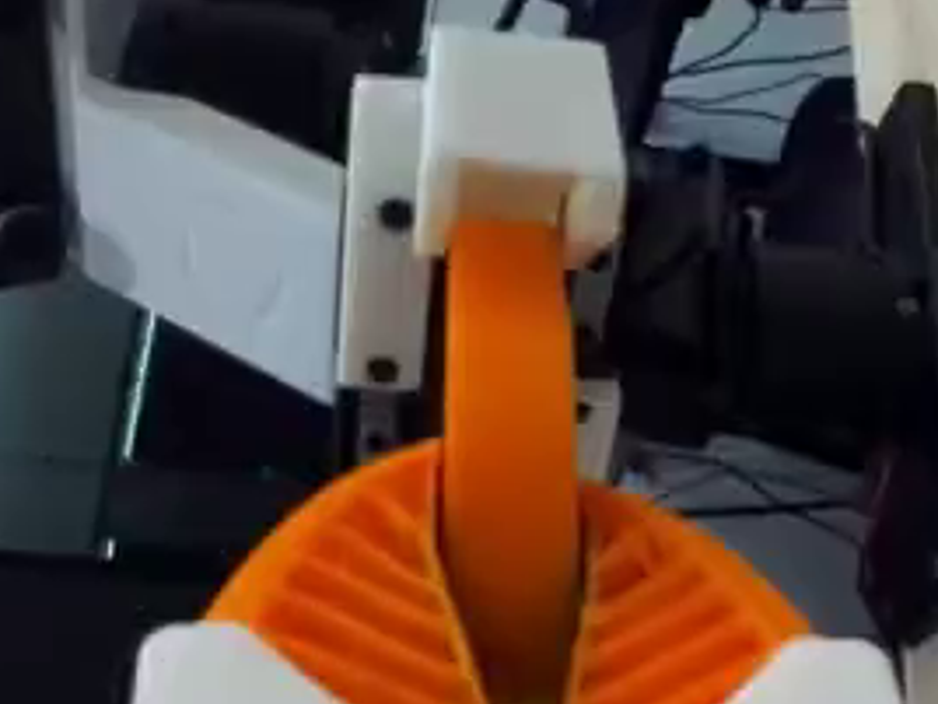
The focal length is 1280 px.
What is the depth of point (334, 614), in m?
0.15
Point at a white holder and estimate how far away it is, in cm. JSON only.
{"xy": [509, 134], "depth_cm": 21.1}
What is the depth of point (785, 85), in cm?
236.9
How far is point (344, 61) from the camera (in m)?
0.36
